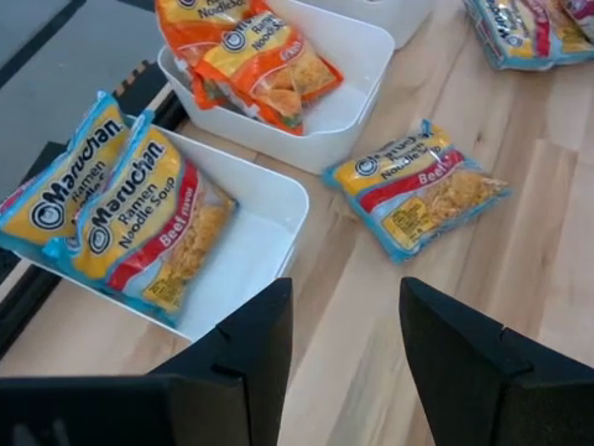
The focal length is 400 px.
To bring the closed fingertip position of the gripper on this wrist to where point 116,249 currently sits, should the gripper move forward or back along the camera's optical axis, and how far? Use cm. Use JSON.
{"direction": "forward", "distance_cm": 18.9}

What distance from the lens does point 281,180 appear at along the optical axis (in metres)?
0.315

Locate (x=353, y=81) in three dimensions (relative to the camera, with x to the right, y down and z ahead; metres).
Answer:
(0.064, -0.160, 0.452)

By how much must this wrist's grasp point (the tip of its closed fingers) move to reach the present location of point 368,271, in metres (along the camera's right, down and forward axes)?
(0.052, 0.025, 0.258)

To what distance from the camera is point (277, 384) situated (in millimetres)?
84

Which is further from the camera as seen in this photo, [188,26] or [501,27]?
[501,27]

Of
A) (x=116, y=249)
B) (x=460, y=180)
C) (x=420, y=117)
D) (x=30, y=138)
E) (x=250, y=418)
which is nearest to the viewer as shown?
(x=250, y=418)

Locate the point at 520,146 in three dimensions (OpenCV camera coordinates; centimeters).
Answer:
(24.0, -8.2, 42.1)

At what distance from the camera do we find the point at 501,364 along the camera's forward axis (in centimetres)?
6.0

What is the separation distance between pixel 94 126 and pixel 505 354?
0.323 meters

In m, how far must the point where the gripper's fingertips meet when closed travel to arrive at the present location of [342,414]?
0.247

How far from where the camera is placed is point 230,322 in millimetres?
78

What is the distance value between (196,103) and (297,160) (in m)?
0.110

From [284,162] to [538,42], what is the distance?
1.062ft

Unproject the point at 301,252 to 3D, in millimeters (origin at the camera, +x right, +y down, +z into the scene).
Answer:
(4, 27, 377)

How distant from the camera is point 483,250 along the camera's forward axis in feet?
1.222

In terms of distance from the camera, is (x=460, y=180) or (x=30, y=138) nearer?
(x=460, y=180)

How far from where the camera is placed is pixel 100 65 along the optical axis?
164.8cm

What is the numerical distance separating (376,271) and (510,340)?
301mm

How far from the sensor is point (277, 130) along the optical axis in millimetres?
362

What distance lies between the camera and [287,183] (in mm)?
316

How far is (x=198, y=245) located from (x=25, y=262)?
167 mm

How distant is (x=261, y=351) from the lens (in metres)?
0.068

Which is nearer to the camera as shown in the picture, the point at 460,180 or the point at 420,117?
the point at 460,180

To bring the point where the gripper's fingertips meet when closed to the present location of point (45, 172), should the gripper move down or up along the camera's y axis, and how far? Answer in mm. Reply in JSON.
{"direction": "up", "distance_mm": 55}

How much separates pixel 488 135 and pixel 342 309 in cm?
25.2

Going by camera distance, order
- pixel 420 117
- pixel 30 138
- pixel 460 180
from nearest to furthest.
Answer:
pixel 460 180 < pixel 420 117 < pixel 30 138
